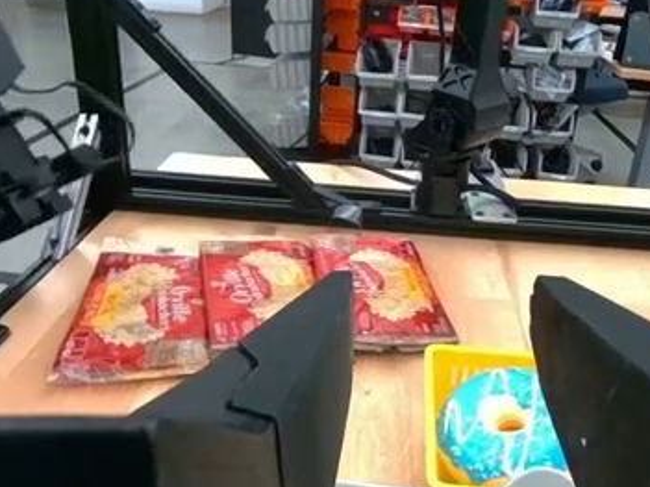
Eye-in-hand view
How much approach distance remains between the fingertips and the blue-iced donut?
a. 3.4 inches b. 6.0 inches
b. 6.0 inches
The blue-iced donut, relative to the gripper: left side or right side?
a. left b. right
b. right
